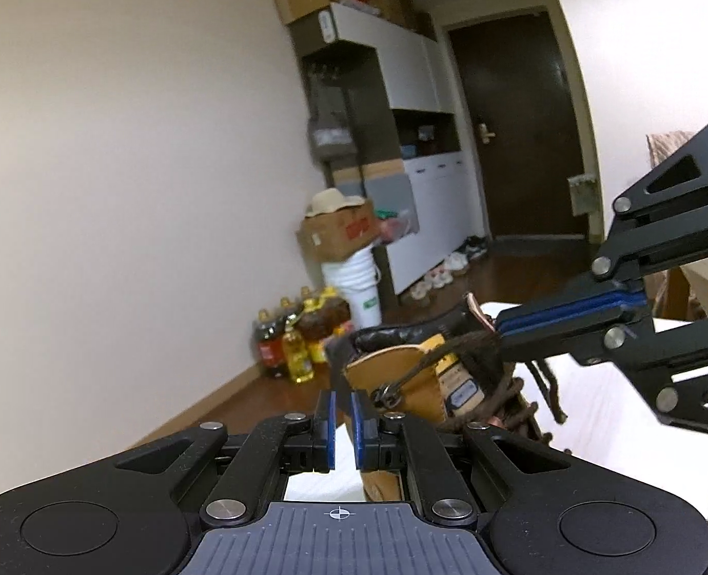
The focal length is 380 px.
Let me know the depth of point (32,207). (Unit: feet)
Point (32,207) sits about 3.6 feet away.
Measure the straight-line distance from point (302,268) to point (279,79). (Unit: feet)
Approximately 3.8 feet.
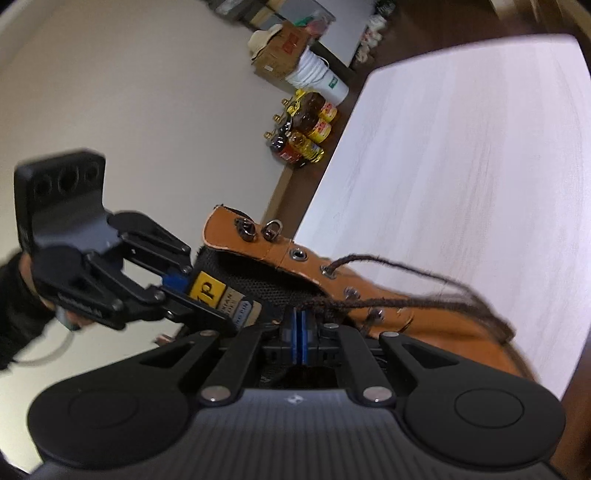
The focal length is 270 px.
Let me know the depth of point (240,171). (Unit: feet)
Point (240,171) sits about 5.4 feet away.
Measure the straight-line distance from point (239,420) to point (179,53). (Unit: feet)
Approximately 6.3 feet.
